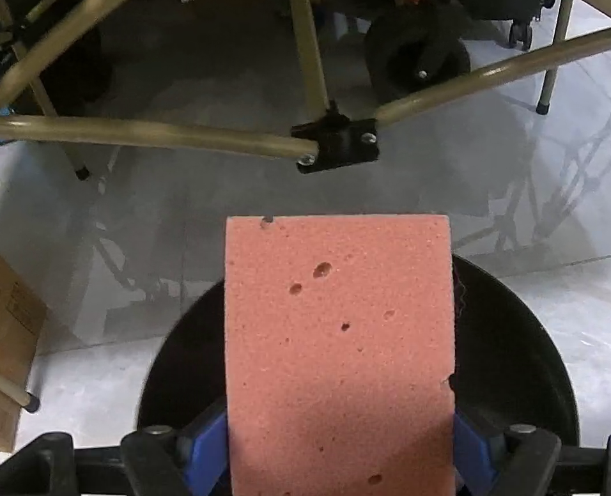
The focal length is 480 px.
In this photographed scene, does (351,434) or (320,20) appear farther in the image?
(320,20)

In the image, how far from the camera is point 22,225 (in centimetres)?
74.1

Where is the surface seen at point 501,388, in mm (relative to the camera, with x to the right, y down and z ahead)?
(115, 82, 257)

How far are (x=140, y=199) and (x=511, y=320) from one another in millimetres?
628

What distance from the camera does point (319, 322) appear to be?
0.136 metres

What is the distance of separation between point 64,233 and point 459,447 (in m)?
0.736

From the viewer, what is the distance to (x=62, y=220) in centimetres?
73.0

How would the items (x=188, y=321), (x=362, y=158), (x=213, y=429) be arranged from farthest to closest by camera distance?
(x=362, y=158) > (x=188, y=321) > (x=213, y=429)

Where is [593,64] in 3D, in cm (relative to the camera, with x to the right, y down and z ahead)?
(62.8, -42.7, 87.1)

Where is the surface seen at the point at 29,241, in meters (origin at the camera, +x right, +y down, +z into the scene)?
(-0.469, -0.021, 0.713)

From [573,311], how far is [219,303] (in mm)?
462

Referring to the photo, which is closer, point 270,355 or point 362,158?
point 270,355

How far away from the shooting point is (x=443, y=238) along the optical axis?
0.141 metres

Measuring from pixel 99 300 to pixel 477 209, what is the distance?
541 millimetres

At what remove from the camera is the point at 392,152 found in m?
0.727

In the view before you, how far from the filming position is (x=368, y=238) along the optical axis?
141 millimetres

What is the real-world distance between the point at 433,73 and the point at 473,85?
20.14 inches

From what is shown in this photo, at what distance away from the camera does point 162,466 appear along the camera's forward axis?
8.2 cm

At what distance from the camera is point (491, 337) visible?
258mm

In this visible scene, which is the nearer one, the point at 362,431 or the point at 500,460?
the point at 500,460

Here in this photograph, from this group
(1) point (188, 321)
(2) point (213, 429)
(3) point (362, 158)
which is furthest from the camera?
(3) point (362, 158)

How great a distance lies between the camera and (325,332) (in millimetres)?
135

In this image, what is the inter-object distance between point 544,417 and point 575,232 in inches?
18.54
